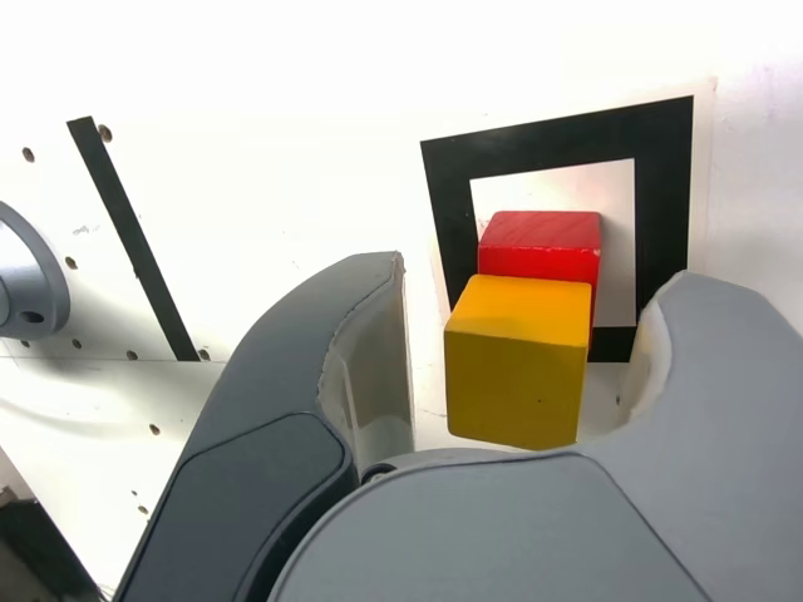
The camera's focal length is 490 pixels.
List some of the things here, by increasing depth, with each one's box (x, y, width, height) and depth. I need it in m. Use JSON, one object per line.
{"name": "yellow cube", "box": [444, 275, 147, 174], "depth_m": 0.139}
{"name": "red cube", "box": [478, 211, 123, 111], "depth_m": 0.161}
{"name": "gray round metal part", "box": [0, 202, 70, 138], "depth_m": 0.309}

